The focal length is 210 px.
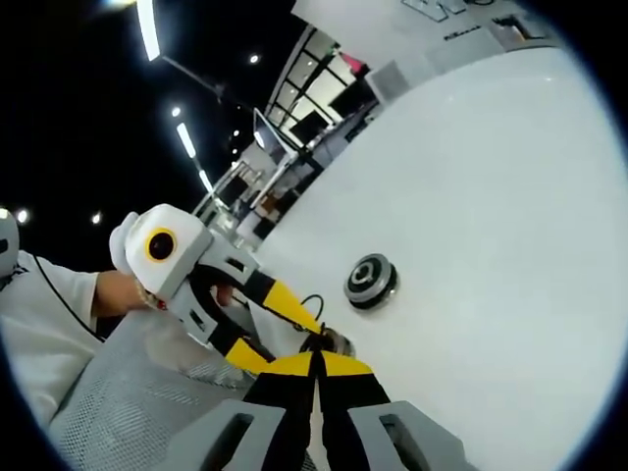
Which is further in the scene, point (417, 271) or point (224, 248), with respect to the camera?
point (224, 248)

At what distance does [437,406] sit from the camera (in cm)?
6.7

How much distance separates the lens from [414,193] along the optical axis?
0.668 ft

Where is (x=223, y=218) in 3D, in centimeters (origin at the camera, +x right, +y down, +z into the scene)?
(-236.5, -78.5, 483.9)

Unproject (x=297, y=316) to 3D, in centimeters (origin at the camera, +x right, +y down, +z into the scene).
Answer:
(-1.3, 4.5, 13.4)

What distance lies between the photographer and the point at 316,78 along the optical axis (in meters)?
2.66

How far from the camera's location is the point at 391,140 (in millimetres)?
387

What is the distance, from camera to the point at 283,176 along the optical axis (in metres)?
0.71

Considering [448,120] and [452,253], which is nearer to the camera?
[452,253]

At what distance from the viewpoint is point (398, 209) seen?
208 mm

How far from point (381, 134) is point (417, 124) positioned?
152 millimetres

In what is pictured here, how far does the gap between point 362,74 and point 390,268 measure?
8.373 ft

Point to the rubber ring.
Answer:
(309, 307)

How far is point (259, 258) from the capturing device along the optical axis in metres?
0.53

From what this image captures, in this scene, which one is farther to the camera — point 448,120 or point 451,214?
point 448,120

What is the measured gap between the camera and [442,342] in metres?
0.09

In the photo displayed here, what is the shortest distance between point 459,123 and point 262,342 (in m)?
0.42

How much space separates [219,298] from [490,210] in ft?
0.81
